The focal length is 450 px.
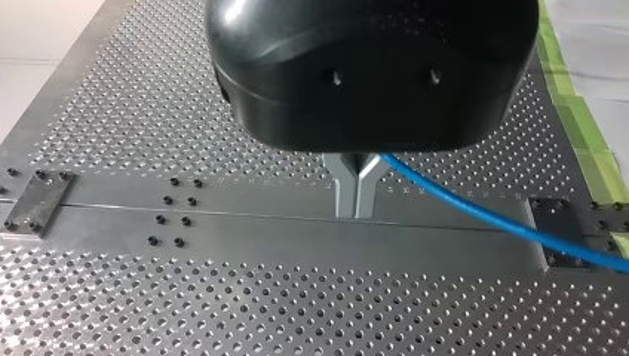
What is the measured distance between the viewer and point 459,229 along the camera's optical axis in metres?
0.538

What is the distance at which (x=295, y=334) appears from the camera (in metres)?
0.453

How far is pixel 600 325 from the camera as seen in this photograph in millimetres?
464

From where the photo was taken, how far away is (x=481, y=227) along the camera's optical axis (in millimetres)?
539

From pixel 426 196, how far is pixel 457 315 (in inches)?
6.24

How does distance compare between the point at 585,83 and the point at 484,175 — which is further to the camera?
the point at 585,83

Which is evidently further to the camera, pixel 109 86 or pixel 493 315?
pixel 109 86

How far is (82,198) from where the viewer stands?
560mm

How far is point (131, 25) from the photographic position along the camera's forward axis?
0.812 metres

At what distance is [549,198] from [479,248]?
0.124 metres

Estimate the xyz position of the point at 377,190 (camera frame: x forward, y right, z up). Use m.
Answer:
(0.578, 0.074, 0.002)

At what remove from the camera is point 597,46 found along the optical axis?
0.803 m

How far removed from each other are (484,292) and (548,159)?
0.239 metres

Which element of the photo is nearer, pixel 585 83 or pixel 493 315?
pixel 493 315

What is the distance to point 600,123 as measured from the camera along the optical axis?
66.0 cm

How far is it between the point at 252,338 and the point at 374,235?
182 millimetres

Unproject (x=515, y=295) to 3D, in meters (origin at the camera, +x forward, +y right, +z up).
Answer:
(0.484, 0.209, -0.111)

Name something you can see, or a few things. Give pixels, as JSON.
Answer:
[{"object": "cable", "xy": [475, 208]}]
